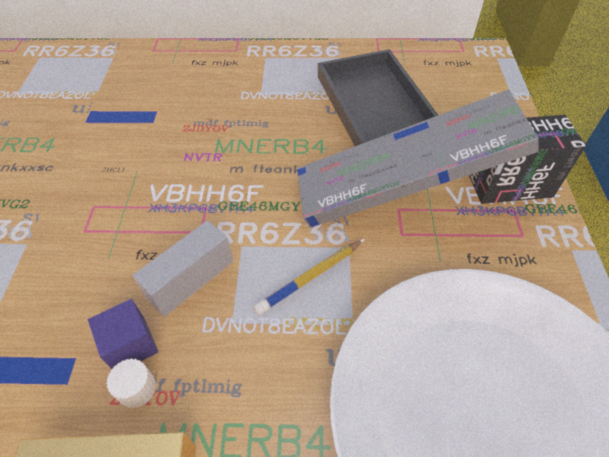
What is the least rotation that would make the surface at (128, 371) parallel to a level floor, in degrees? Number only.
0

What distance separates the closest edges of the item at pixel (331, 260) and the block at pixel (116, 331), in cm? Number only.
7.7

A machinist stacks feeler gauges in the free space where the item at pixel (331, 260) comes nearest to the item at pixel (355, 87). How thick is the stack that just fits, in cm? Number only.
9.9

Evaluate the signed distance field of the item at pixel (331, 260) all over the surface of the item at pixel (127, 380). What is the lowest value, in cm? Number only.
8.7

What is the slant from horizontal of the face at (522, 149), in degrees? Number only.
90

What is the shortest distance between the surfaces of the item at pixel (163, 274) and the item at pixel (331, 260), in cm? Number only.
4.5

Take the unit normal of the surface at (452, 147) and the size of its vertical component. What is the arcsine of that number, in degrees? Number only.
68

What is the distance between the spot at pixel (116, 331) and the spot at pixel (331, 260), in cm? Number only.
17.2

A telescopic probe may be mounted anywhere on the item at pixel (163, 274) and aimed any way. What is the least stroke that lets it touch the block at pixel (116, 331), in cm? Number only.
1.1

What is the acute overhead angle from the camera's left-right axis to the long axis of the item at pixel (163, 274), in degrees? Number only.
46

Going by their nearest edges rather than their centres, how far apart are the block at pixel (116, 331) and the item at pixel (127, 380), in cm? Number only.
0.4

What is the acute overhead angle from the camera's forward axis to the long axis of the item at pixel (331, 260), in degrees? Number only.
54

